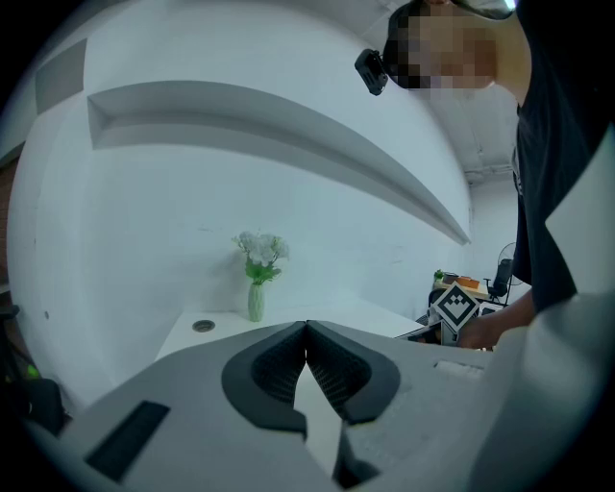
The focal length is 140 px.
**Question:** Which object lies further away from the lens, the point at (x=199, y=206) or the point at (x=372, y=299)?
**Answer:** point at (x=372, y=299)

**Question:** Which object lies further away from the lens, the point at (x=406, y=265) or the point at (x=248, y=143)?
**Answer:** point at (x=406, y=265)

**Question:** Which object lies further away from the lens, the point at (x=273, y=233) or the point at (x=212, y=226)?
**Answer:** point at (x=273, y=233)

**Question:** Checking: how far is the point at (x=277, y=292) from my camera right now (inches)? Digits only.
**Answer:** 21.2

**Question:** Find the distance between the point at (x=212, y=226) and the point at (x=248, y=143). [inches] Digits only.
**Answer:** 13.2

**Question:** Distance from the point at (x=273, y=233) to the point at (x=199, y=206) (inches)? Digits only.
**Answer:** 10.7

